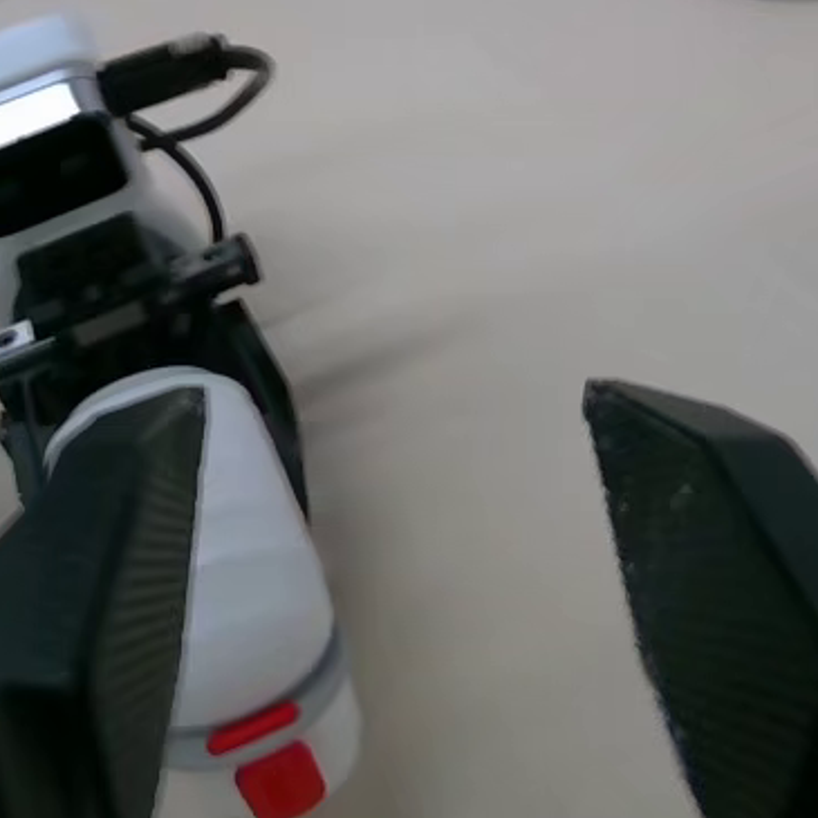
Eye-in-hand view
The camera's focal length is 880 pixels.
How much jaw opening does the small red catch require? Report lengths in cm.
1.6 centimetres

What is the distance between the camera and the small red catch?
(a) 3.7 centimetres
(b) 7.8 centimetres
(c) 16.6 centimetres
c

